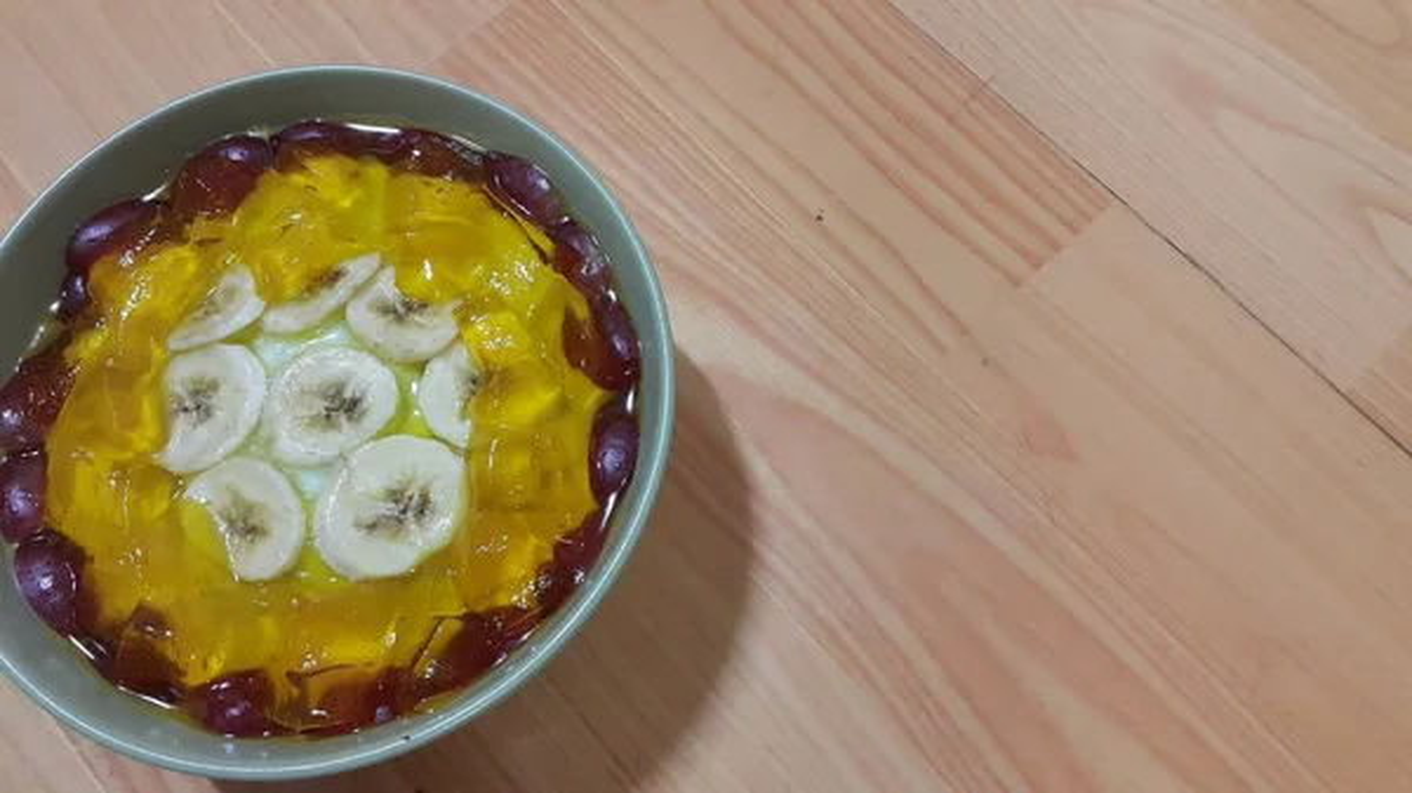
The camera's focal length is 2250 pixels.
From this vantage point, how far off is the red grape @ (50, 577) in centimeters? The depth is 46 cm.
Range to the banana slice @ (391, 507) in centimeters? Depth: 47 cm.
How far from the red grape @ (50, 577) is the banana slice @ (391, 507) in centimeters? Looks like 7 cm.
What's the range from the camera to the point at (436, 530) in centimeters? About 47 cm from the camera.
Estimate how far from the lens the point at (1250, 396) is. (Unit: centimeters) 52 cm or so.
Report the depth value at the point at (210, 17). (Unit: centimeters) Roughly 54 cm from the viewpoint.
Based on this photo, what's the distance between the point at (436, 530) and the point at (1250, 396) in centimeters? 19 cm or so.
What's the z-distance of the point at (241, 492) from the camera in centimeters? 47 cm or so.
